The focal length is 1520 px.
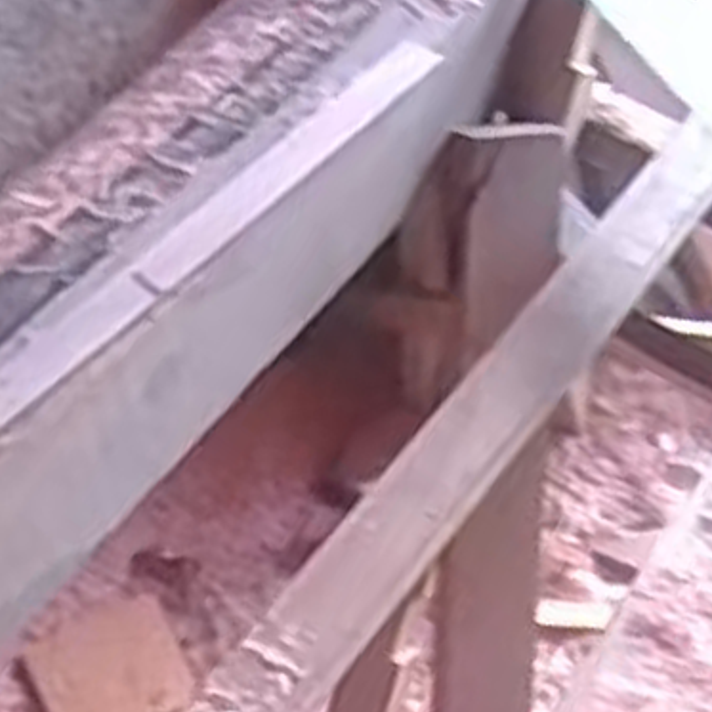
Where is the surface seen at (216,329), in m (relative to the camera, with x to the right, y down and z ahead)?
(-0.083, -0.016, 0.920)

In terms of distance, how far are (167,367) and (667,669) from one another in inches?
13.09

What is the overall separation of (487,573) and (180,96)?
0.438 metres

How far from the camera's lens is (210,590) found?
149.9 cm

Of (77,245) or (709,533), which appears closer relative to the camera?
(709,533)

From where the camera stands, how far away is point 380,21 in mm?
1028

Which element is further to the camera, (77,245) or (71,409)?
(77,245)

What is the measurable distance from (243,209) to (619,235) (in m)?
0.277

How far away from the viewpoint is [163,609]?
1.487 metres

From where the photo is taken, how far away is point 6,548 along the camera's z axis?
824 mm

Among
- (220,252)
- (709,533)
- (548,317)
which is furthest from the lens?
(548,317)

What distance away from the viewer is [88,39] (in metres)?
1.188

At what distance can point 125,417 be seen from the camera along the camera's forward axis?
863 mm

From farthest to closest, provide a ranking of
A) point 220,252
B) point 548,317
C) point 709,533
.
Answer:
point 548,317 > point 220,252 > point 709,533

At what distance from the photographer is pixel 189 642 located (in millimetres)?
1472

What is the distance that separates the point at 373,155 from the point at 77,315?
0.242 meters

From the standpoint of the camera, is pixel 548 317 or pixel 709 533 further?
pixel 548 317

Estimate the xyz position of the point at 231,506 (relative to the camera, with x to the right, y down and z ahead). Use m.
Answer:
(-0.123, 0.150, 1.553)

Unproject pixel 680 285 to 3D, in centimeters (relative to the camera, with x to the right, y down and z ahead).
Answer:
(34.2, -7.4, 158.2)

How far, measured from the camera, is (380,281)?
151.8 centimetres

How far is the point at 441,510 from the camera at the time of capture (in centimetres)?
91.1

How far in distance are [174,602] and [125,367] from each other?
2.246 feet

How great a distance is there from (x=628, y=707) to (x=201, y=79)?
575 millimetres
